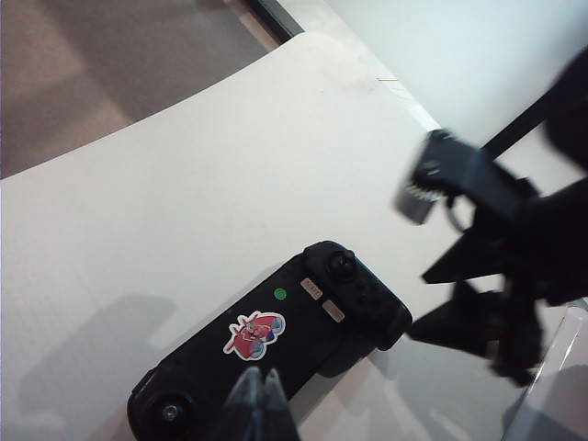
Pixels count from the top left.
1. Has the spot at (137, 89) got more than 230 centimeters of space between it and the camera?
no
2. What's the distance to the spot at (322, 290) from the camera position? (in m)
0.352 meters
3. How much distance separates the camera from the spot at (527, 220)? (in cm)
23.1 centimeters
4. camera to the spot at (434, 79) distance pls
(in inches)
49.4 inches
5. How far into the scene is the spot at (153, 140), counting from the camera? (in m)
0.399 meters
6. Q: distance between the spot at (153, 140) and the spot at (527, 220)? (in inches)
12.7 inches
